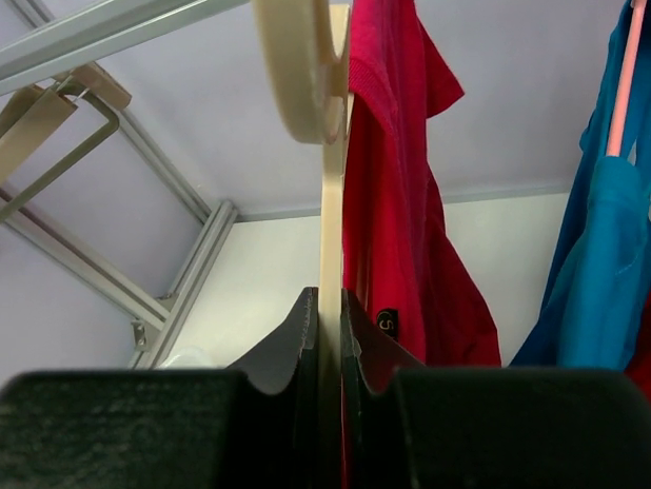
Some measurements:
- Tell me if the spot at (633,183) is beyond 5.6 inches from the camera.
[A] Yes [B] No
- A
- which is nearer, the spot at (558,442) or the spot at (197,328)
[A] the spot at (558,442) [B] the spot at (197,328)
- A
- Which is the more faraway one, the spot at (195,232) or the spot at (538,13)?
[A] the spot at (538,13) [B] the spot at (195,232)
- B
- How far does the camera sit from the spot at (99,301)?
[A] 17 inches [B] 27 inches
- B
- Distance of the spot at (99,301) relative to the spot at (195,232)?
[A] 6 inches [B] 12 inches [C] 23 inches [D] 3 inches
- B
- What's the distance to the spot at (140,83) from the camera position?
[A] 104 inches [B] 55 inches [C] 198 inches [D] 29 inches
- D
